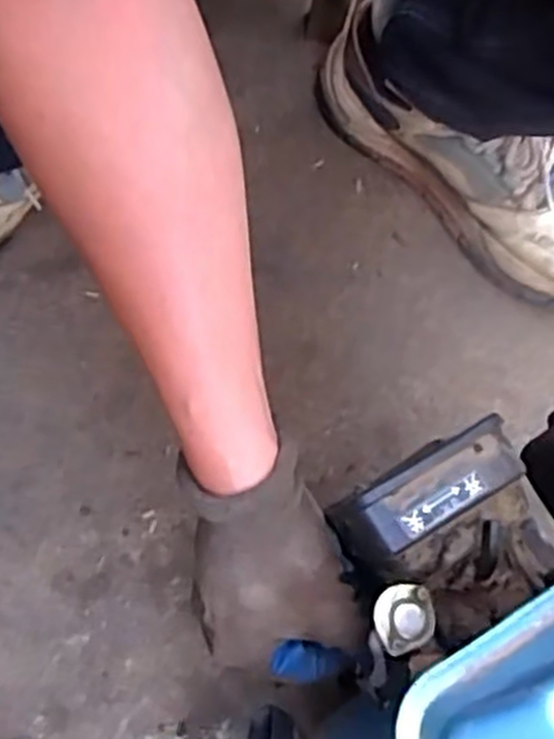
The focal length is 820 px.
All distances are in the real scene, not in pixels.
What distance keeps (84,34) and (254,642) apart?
0.897ft

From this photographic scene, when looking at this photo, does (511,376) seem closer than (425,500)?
No

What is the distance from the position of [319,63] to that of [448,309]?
0.232 metres

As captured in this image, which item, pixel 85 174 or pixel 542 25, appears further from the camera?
pixel 542 25

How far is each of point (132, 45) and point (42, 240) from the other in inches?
13.29

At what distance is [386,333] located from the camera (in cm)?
62.1

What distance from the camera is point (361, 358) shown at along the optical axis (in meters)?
0.616

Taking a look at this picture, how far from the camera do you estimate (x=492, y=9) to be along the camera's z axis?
465 millimetres

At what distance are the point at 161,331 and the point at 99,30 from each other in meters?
0.123

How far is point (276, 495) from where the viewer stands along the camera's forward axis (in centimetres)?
37.1

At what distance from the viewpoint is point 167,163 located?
1.050 feet

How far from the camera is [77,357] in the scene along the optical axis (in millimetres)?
596

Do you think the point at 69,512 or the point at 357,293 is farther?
the point at 357,293

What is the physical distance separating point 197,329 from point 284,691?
308 mm

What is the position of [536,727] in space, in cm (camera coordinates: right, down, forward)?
(6.9, 9.6, 23.7)

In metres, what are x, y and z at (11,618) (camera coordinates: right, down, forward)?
(-0.177, 0.163, 0.541)

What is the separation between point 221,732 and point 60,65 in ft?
1.397

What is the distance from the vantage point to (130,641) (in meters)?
0.550

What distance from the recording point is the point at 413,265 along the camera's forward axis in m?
0.636

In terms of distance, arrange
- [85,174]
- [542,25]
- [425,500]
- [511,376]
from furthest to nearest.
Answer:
1. [511,376]
2. [542,25]
3. [425,500]
4. [85,174]

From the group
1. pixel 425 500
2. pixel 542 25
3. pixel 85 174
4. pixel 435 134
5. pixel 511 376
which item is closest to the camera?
pixel 85 174

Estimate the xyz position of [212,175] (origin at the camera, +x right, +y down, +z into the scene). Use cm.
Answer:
(-2.8, -8.2, 33.6)

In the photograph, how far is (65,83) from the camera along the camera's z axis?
296 millimetres
